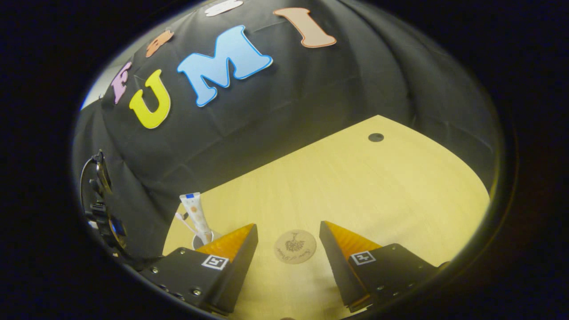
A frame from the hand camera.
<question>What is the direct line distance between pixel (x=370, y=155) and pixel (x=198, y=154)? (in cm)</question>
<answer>71.9</answer>
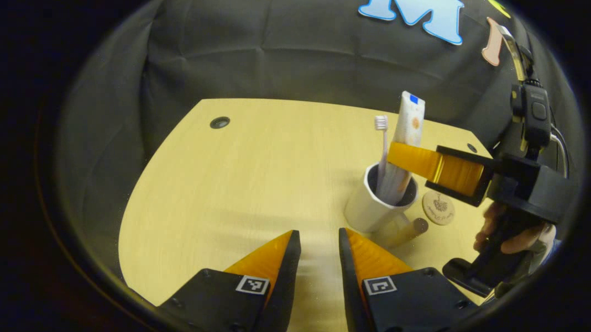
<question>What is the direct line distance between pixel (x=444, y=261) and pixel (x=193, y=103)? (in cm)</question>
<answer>104.3</answer>
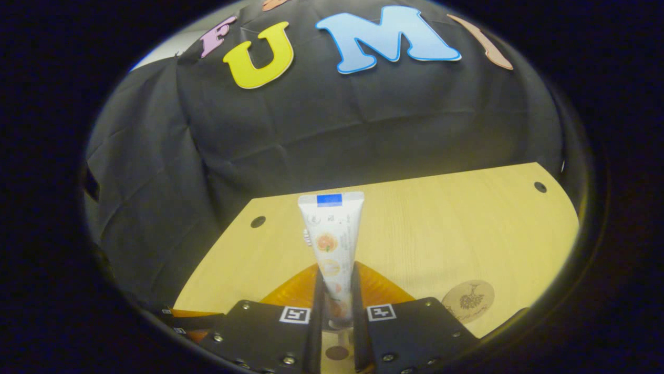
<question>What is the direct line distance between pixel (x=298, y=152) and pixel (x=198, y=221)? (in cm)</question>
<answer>59.5</answer>
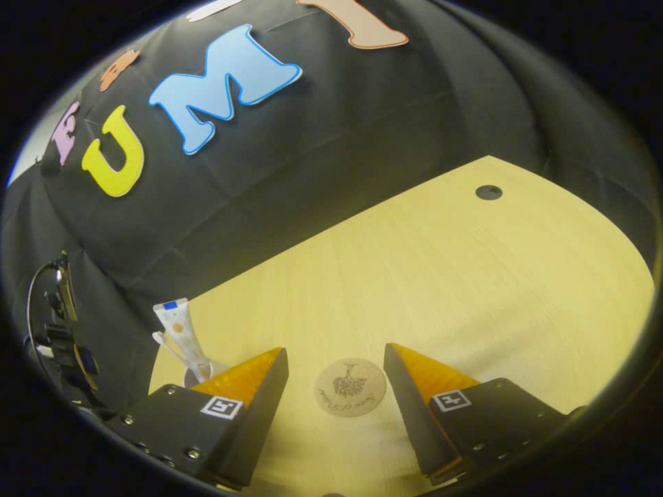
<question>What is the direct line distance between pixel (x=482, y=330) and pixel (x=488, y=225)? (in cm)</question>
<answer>21.2</answer>
